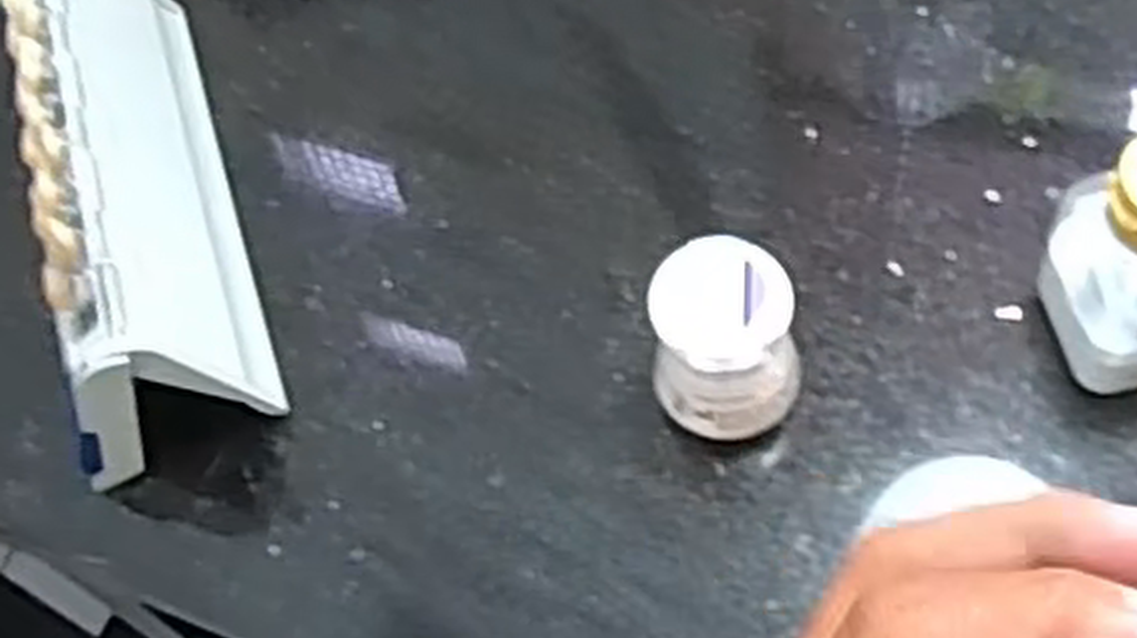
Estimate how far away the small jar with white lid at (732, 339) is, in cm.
34.2
